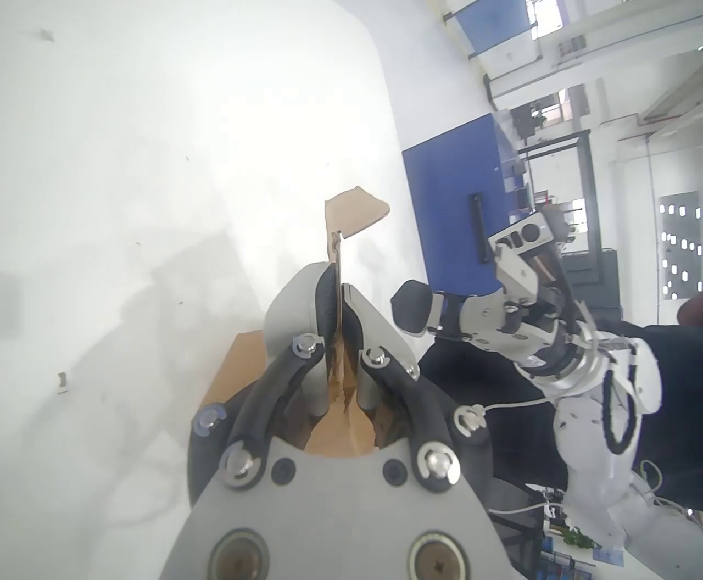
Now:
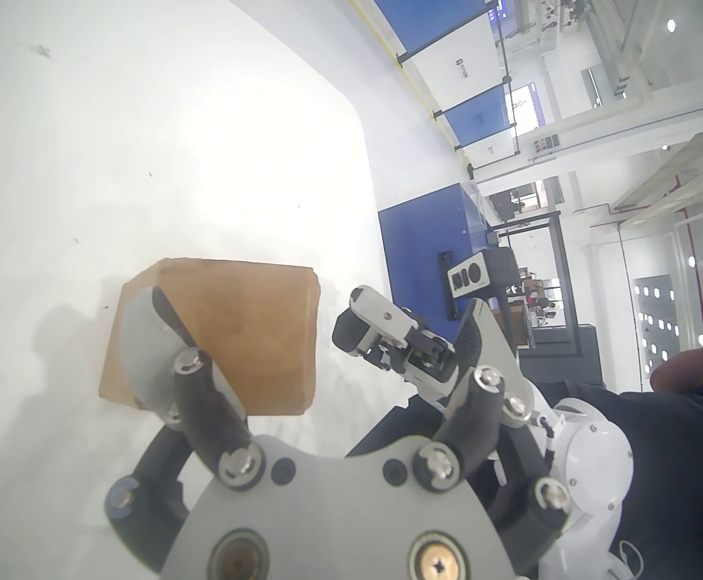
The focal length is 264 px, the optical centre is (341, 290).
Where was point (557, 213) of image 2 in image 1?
[586, 132]
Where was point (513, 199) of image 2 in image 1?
[533, 112]
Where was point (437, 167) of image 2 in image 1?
[453, 84]
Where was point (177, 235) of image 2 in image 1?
[226, 219]
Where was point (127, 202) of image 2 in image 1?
[175, 194]
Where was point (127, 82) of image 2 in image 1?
[140, 53]
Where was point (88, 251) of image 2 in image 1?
[153, 252]
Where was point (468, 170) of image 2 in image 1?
[484, 82]
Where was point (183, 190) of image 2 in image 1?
[221, 169]
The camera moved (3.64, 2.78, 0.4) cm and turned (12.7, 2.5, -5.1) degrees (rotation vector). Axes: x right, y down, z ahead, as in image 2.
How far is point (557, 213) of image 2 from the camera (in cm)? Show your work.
Same point in image 1: (586, 132)
Lens distortion: too large to triangulate
Estimated depth: about 140.3 cm
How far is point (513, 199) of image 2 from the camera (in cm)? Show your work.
Same point in image 1: (533, 112)
Lens distortion: too large to triangulate
Estimated depth: about 607.6 cm
